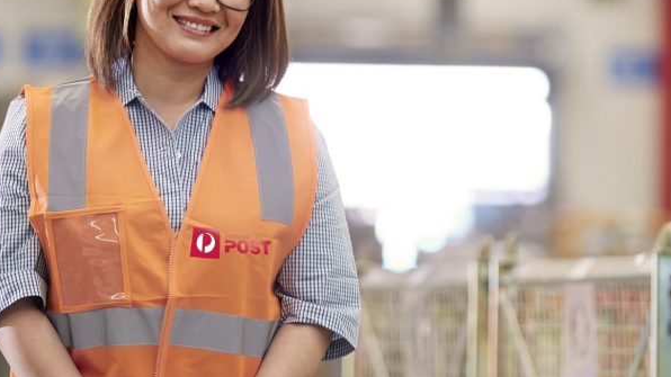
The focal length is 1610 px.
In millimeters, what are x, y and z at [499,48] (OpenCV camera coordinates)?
(2133, -1818, 21000)

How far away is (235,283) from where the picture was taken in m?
2.38

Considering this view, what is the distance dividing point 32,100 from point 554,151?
19106mm

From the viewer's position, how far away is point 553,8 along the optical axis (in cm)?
2145

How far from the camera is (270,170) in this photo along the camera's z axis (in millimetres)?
2454

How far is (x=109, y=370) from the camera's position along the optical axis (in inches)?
92.3

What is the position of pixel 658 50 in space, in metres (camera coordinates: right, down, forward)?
(4.29, -1.84, 21.50)

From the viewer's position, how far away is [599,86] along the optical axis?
69.9ft

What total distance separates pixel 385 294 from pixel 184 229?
9.15ft

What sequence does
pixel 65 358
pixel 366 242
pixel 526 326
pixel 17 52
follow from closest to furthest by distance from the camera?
pixel 65 358
pixel 526 326
pixel 366 242
pixel 17 52

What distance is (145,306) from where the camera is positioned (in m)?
2.34

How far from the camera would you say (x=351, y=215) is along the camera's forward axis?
59.2 feet

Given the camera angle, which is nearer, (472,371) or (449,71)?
(472,371)

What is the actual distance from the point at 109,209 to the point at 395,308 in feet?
8.95

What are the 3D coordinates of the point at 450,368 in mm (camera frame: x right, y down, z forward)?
(322, 503, 4481)

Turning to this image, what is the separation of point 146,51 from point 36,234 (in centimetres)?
34

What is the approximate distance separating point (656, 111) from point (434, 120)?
9.81 ft

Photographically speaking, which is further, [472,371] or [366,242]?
[366,242]

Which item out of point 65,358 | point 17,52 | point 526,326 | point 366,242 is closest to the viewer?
point 65,358

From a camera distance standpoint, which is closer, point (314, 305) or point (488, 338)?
point (314, 305)

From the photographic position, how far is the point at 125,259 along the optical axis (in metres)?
2.33

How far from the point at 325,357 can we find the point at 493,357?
5.72 feet

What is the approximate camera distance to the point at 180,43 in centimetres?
244
